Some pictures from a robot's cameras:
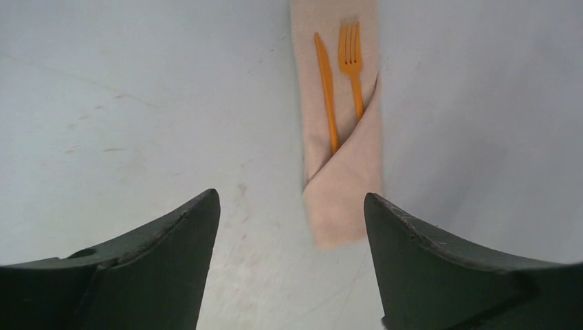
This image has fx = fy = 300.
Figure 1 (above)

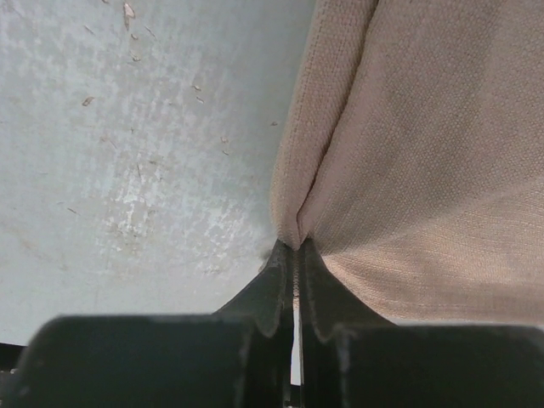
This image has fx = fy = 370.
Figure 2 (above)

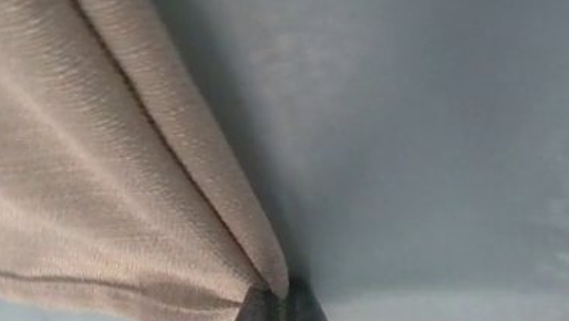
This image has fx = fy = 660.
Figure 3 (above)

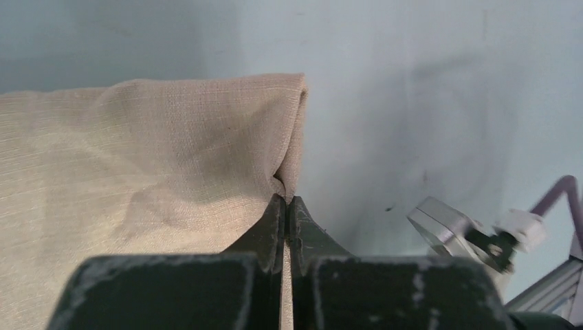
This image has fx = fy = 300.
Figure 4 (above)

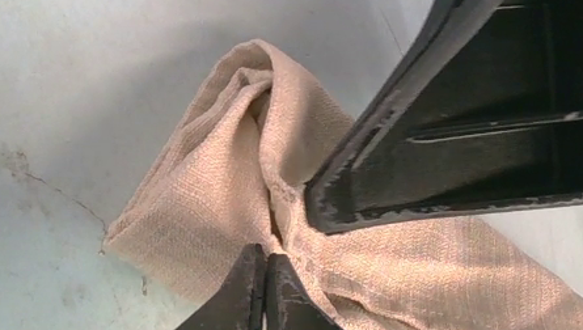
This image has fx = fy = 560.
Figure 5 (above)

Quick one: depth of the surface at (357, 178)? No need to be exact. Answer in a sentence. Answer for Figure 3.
The surface at (357, 178) sits about 0.11 metres away.
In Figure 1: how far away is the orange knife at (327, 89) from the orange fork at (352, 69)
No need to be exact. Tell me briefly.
roughly 0.03 metres
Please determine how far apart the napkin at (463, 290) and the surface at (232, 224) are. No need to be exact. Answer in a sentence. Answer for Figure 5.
My estimate is 0.11 metres.
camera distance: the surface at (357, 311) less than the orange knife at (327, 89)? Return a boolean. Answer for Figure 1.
False
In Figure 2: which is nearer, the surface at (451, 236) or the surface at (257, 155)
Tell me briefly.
Closer: the surface at (257, 155)
